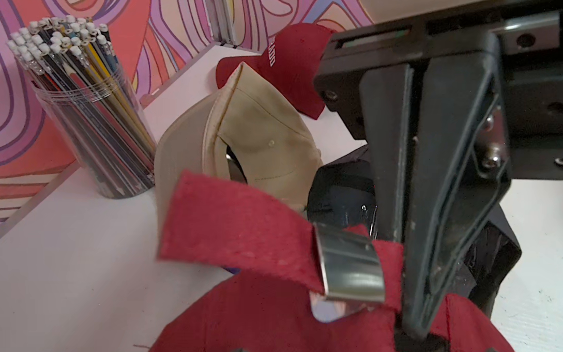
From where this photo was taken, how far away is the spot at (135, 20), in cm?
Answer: Maybe 63.8 cm.
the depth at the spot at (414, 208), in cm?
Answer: 9.7 cm from the camera.
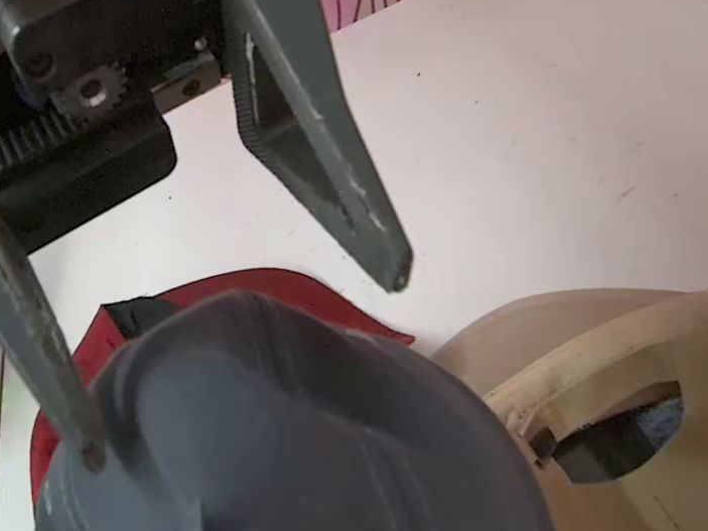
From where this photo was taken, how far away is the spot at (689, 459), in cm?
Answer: Maybe 38.2 cm.
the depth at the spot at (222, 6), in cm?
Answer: 16.7 cm from the camera.
